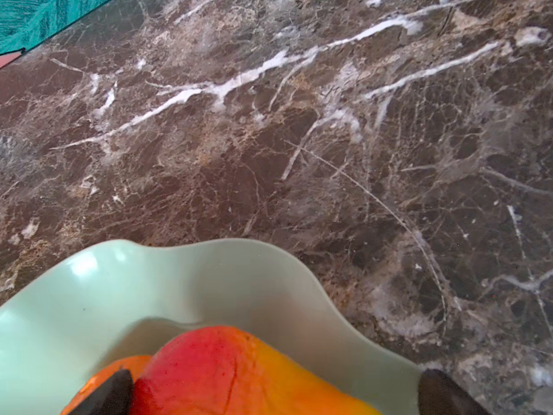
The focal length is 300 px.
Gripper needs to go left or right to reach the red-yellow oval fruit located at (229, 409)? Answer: left
